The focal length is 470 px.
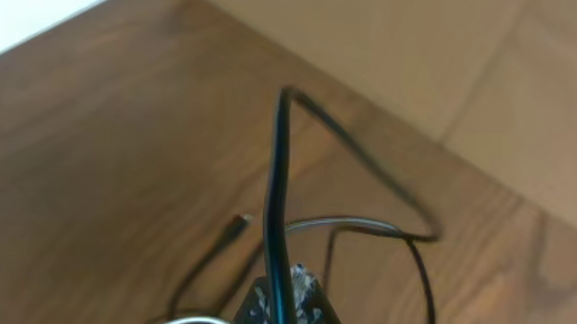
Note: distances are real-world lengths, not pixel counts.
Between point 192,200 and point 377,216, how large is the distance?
0.17 meters

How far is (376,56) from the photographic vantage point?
0.48 meters

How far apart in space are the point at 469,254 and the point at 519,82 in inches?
6.11

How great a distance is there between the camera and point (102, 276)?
1.191 feet

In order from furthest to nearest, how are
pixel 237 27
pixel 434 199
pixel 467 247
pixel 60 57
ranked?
pixel 237 27 > pixel 60 57 > pixel 434 199 > pixel 467 247

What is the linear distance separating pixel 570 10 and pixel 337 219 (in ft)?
0.80

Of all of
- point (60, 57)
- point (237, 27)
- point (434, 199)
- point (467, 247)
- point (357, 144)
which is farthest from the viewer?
point (237, 27)

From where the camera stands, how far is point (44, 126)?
44.4 centimetres

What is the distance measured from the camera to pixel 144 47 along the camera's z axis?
0.53 meters

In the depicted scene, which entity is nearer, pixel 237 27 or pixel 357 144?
pixel 357 144

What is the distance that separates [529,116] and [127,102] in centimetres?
38.4

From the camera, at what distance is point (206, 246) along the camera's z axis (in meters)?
0.39

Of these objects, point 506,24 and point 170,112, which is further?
point 170,112

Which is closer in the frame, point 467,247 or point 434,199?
point 467,247

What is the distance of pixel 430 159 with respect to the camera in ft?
1.56

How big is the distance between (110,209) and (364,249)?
0.22 m

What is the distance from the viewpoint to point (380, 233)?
0.42 metres

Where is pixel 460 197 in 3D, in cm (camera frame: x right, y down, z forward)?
(16.5, 3.4, 44.9)

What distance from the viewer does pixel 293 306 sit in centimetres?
8.0

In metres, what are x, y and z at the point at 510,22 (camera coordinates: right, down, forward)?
(0.178, -0.112, 0.376)

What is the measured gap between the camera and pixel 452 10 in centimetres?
40.2

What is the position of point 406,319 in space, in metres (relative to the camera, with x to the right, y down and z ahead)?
(0.094, 0.125, 0.372)

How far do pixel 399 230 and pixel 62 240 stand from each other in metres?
0.29
